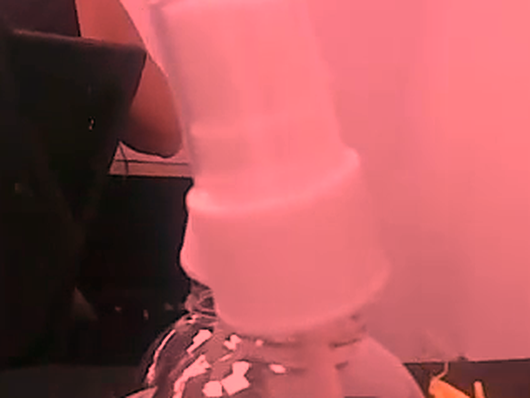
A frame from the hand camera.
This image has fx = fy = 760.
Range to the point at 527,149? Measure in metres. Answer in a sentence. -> The point at 527,149 sits 1.19 metres from the camera.
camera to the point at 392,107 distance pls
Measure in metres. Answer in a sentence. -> The point at 392,107 lies at roughly 1.57 metres from the camera.
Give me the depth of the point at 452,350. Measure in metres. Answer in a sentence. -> In camera coordinates, the point at 452,350 has a depth of 1.39 metres.
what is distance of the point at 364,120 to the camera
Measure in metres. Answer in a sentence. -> In camera coordinates, the point at 364,120 has a depth of 1.60 metres.
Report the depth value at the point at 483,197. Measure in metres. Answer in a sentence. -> In camera coordinates, the point at 483,197 has a depth of 1.31 metres.
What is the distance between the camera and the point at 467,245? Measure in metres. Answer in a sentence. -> The distance from the camera to the point at 467,245 is 1.35 metres.
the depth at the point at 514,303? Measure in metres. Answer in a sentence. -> Measured from the camera, the point at 514,303 is 1.21 metres away.
